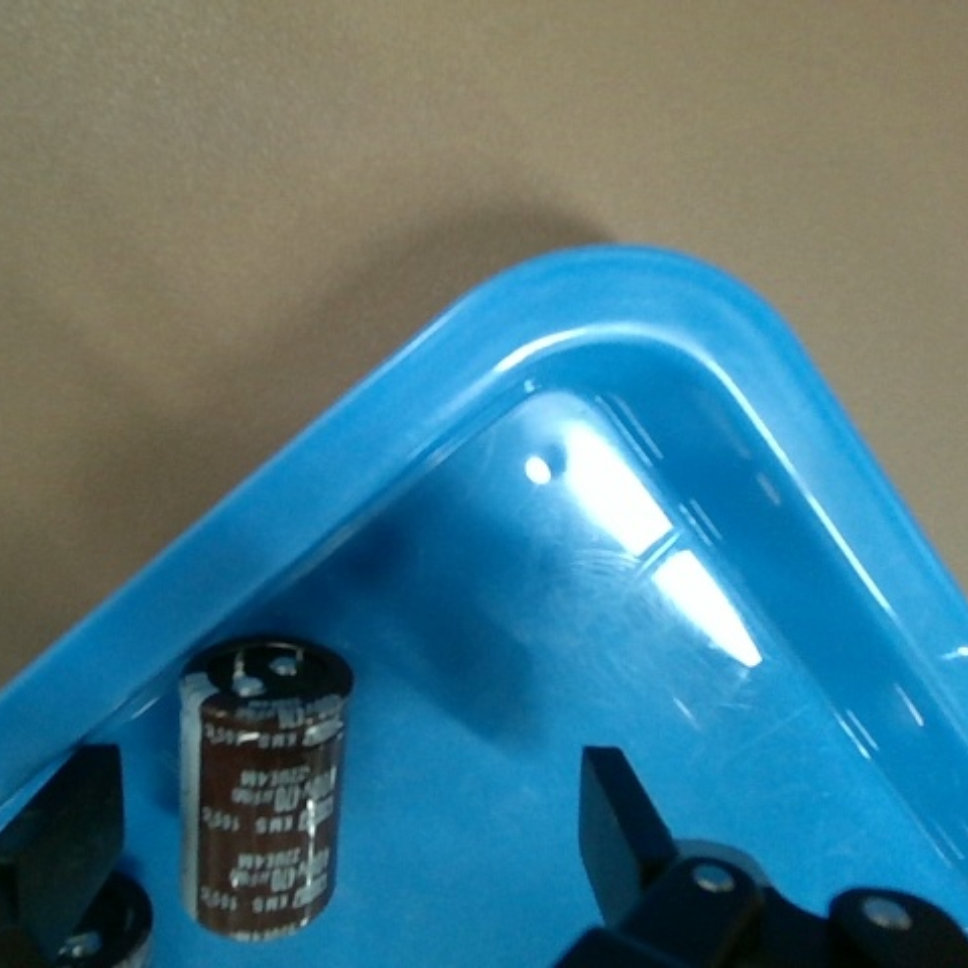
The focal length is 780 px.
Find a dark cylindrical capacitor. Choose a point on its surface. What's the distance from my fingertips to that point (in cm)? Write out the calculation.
Where the fingertips would meet: pixel (350, 788), depth ≈ 16.4 cm
Dark cylindrical capacitor: pixel (265, 700), depth ≈ 12.8 cm
Ahead = object depth − fingertip depth = 12.8 − 16.4 = -3.6 cm
Right of the fingertips ≈ -1.2 cm
Down from the fingertips ≈ -2.8 cm
Straight-line distance = √(ahead² + right² + down²) = √((-3.6)² + (-1.2)² + (-2.8)²) = 4.7 cm
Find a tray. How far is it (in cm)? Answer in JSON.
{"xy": [597, 519], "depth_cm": 14.8}
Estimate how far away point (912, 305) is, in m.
0.146
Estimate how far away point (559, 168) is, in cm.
13.5
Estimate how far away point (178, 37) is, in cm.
12.5
